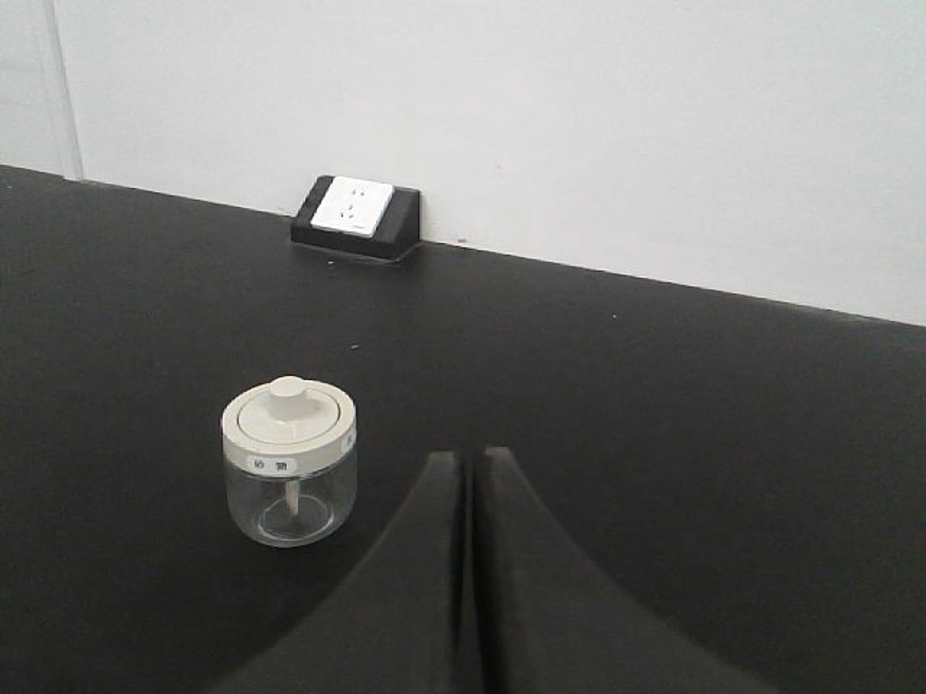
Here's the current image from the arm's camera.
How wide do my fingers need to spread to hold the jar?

0.078 metres

